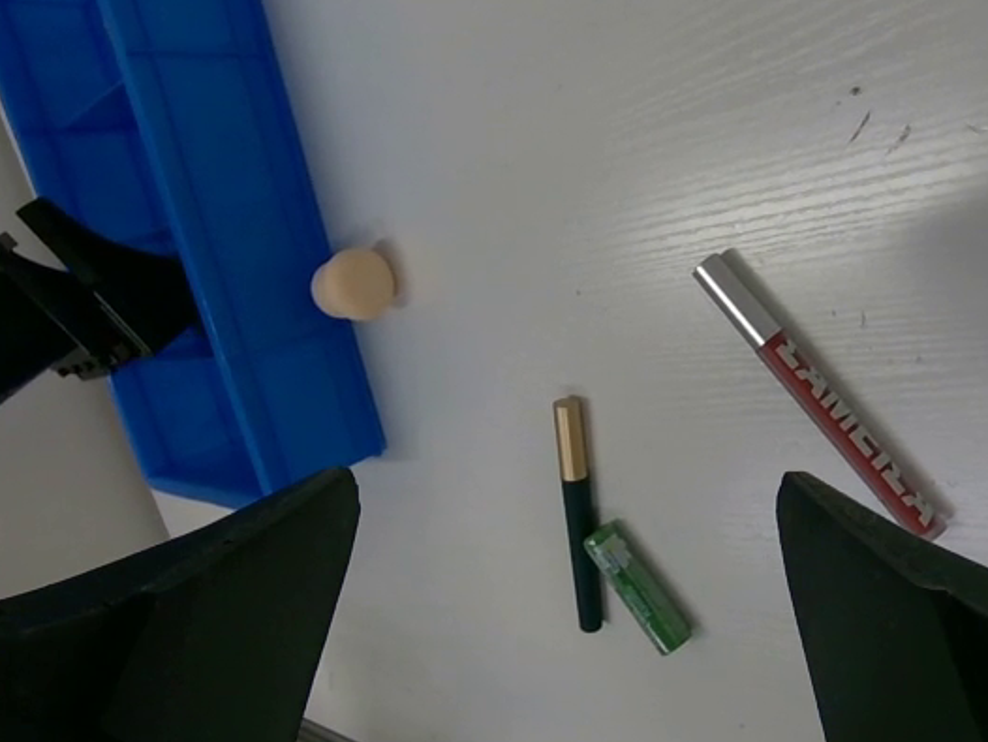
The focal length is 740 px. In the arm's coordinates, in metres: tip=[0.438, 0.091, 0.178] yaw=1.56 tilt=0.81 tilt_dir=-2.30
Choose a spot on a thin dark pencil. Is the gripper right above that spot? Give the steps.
Thin dark pencil: at (577, 513)
Going straight down, the gripper lands at: (854, 317)
Error right in the image ≈ -0.121 m
Error up in the image ≈ -0.120 m
Image right, in the arm's axes = (cos(yaw), sin(yaw)) = (cos(1.56), sin(1.56)) = (0.011, 1.000)
Image up, in the arm's axes = (-sin(yaw), cos(yaw)) = (-1.000, 0.011)
Move = error right · image right + error up · image up = -0.121 · (0.011, 1.000) + (-0.120) · (-1.000, 0.011) = (0.119, -0.122) m
Goal = tip + move = (0.438, 0.091) + (0.119, -0.122) = (0.557, -0.031) m
Distance to move = √(0.119² + (-0.122)²) = 0.170 m
Lined up (within 0.02 m)? 0.170 ≥ 0.02, so no
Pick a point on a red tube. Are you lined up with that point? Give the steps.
Red tube: at (823, 423)
Going straight down, the gripper lands at: (854, 317)
Error right in the image ≈ -0.003 m
Error up in the image ≈ -0.038 m
Image right, in the arm's axes = (cos(yaw), sin(yaw)) = (cos(1.56), sin(1.56)) = (0.011, 1.000)
Image up, in the arm's axes = (-sin(yaw), cos(yaw)) = (-1.000, 0.011)
Move = error right · image right + error up · image up = -0.003 · (0.011, 1.000) + (-0.038) · (-1.000, 0.011) = (0.038, -0.003) m
Goal = tip + move = (0.438, 0.091) + (0.038, -0.003) = (0.476, 0.088) m
Distance to move = √(0.038² + (-0.003)²) = 0.038 m
Lined up (within 0.02 m)? 0.038 ≥ 0.02, so no
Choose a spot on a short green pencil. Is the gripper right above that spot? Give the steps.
Short green pencil: at (637, 587)
Going straight down, the gripper lands at: (854, 317)
Error right in the image ≈ -0.083 m
Error up in the image ≈ -0.147 m
Image right, in the arm's axes = (cos(yaw), sin(yaw)) = (cos(1.56), sin(1.56)) = (0.011, 1.000)
Image up, in the arm's axes = (-sin(yaw), cos(yaw)) = (-1.000, 0.011)
Move = error right · image right + error up · image up = -0.083 · (0.011, 1.000) + (-0.147) · (-1.000, 0.011) = (0.146, -0.085) m
Goal = tip + move = (0.438, 0.091) + (0.146, -0.085) = (0.584, 0.006) m
Distance to move = √(0.146² + (-0.085)²) = 0.169 m
Lined up (within 0.02 m)? 0.169 ≥ 0.02, so no
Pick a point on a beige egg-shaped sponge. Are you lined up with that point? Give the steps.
Beige egg-shaped sponge: at (355, 282)
Going straight down, the gripper lands at: (854, 317)
Error right in the image ≈ -0.267 m
Error up in the image ≈ -0.021 m (measured in the arm's xy plane; from this camera angle, the point appears above the landing spot)
Image right, in the arm's axes = (cos(yaw), sin(yaw)) = (cos(1.56), sin(1.56)) = (0.011, 1.000)
Image up, in the arm's axes = (-sin(yaw), cos(yaw)) = (-1.000, 0.011)
Move = error right · image right + error up · image up = -0.267 · (0.011, 1.000) + (-0.021) · (-1.000, 0.011) = (0.018, -0.267) m
Goal = tip + move = (0.438, 0.091) + (0.018, -0.267) = (0.456, -0.176) m
Distance to move = √(0.018² + (-0.267)²) = 0.268 m
Lined up (within 0.02 m)? 0.268 ≥ 0.02, so no
